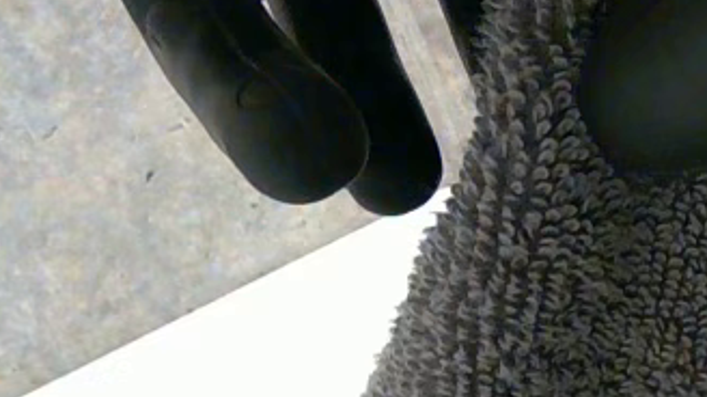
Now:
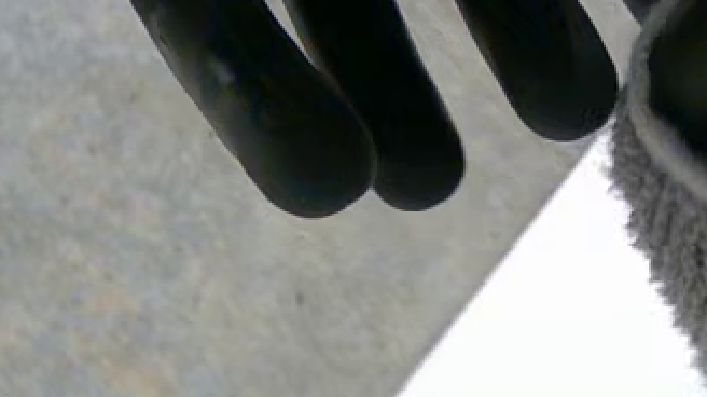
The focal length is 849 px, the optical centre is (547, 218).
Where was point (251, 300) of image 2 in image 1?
[102, 154]
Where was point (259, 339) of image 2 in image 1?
[92, 194]
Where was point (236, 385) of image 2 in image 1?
[49, 225]
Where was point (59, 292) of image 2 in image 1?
out of view
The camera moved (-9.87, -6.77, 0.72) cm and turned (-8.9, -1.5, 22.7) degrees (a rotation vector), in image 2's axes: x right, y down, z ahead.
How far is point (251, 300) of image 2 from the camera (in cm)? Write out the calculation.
Same point in image 1: (102, 154)
Lens distortion: small
Without the rotation = (102, 154) rotated by (8.9, 1.5, -22.7) degrees = (110, 198)
Shift in x = 110 - 251 = -141 px
Pixels from centre = 110 - 547 = -437 px
Depth = (focal length * move right - pixels from centre * move ahead) / shift = (849 * (-9.87) - (-437) * 0.72) / (-141) = (-8379.63 - (-314.64)) / (-141) = -8064.99 / (-141) = 57.2 cm
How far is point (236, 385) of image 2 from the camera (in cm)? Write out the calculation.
Same point in image 1: (49, 225)
Lens distortion: small
Without the rotation = (49, 225) rotated by (8.9, 1.5, -22.7) degrees = (96, 281)
Shift in x = 96 - 236 = -140 px
Pixels from centre = 96 - 547 = -451 px
Depth = (focal length * move right - pixels from centre * move ahead) / shift = (849 * (-9.87) - (-451) * 0.72) / (-140) = (-8379.63 - (-324.72)) / (-140) = -8054.91 / (-140) = 57.5 cm
